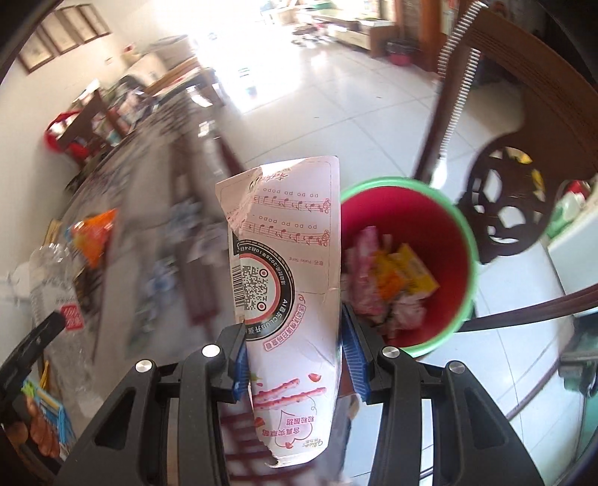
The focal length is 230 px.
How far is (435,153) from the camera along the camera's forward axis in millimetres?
381

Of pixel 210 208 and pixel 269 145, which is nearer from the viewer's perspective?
pixel 210 208

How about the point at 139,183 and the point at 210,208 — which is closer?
the point at 210,208

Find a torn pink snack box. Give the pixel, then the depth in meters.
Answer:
[290,284], 0.100 meters

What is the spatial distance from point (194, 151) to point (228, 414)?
0.379 metres

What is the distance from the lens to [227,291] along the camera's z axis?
0.226 meters

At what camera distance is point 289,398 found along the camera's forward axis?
0.307ft

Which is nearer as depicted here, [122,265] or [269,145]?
[122,265]

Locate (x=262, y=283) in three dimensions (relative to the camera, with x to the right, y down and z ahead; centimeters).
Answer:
(-1.6, 1.4, 10.0)

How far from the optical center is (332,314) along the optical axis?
0.102 m

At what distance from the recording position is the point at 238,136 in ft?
4.897

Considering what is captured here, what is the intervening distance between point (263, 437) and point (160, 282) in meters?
0.234

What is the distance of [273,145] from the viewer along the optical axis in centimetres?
136.5

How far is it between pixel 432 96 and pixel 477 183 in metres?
1.636

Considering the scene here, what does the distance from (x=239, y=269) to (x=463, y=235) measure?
31.5 centimetres

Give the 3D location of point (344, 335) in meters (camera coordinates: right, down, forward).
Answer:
(0.021, 0.040, 0.103)

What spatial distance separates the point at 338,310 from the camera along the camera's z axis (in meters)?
0.103

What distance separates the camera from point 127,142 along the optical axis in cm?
46.7
